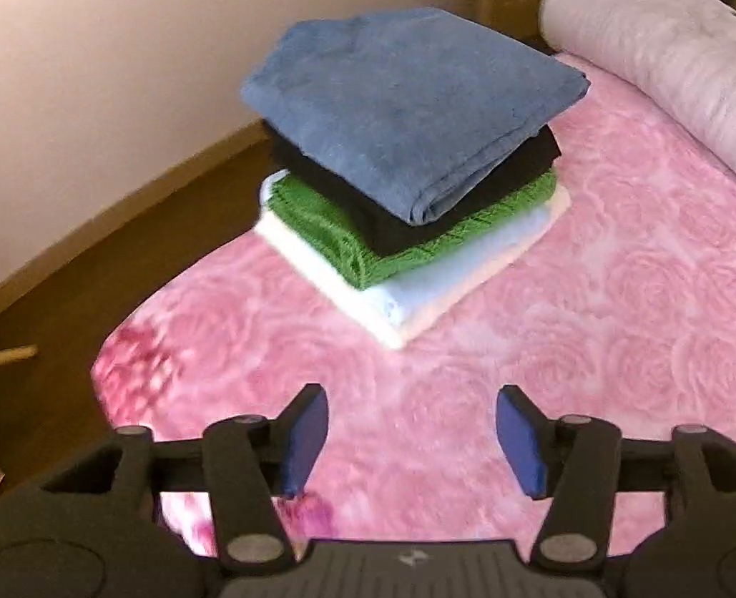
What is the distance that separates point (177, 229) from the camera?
148.2 cm

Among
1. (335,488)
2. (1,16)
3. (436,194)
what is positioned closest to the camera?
(436,194)

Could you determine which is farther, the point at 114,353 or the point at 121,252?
the point at 121,252

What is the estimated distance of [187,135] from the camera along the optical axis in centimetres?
143.7

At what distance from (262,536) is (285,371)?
499mm

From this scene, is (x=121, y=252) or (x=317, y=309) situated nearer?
(x=317, y=309)

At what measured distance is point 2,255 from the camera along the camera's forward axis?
1214mm

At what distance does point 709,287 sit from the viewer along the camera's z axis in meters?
0.635

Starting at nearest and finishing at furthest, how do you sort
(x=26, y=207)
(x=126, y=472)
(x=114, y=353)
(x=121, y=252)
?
1. (x=126, y=472)
2. (x=114, y=353)
3. (x=26, y=207)
4. (x=121, y=252)

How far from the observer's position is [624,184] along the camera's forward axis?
0.742m

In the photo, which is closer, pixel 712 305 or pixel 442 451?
pixel 442 451

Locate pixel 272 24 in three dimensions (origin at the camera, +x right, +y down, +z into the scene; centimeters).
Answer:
(-28.7, -77.4, 137.6)

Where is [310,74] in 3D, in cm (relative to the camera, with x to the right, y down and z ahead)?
(-6.1, -22.4, 50.5)

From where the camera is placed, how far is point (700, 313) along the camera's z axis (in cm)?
61.1

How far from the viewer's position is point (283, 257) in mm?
645

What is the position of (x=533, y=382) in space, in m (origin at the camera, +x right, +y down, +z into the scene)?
(0.177, 0.092, 0.560)

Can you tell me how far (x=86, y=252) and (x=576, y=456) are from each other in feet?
5.314

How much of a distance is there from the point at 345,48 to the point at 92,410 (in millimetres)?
1044

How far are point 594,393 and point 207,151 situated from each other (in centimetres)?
133.1

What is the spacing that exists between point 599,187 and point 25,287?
147.6 centimetres

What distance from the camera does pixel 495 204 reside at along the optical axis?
1.805ft

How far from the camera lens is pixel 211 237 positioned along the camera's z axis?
4.801 feet

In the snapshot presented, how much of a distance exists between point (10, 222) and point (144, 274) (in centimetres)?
41.6
